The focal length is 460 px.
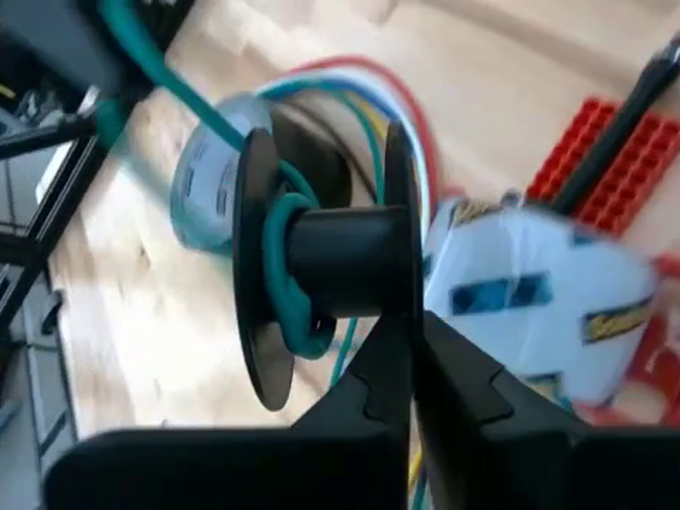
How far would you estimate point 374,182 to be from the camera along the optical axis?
306 millimetres

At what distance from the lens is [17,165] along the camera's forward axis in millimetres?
3141

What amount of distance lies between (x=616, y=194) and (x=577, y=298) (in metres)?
0.086

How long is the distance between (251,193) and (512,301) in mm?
84

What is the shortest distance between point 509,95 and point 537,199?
0.077 metres

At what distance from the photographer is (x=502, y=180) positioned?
0.246 meters

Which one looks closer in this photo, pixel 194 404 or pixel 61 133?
pixel 194 404

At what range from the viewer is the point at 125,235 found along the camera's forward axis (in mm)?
531

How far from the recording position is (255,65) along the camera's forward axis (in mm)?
438

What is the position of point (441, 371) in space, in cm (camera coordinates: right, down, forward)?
(1.7, 1.9, 7.4)

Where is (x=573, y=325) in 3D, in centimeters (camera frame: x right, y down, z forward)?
(7.1, 2.1, 13.5)

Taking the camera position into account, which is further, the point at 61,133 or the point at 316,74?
the point at 61,133

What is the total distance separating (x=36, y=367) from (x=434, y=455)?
3016mm

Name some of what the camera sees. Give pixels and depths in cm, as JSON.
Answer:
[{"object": "black spool", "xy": [326, 262], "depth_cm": 10.9}]

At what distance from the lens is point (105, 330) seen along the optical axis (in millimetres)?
508

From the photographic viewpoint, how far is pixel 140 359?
448mm

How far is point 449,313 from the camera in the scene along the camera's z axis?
0.151 m

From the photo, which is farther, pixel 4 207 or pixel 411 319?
pixel 4 207
